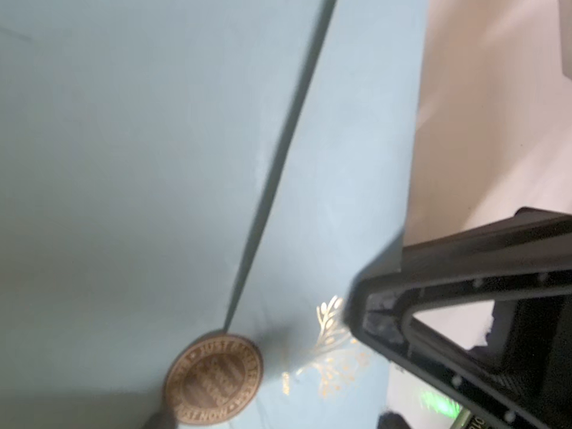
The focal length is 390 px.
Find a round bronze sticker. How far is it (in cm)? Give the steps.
Position in the image: (214, 377)
Opposite edges: (169, 406), (259, 353)
Apparent size = sqrt((259 - 169)^2 + (406 - 353)^2) = 104 px
Real size ≈ 2.5 cm
Depth = focal length * real size / apparent size = 390 * 2.5 / 104 = 9.4 cm
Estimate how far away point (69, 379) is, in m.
0.079
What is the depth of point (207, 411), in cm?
10.2
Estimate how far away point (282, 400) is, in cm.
11.8
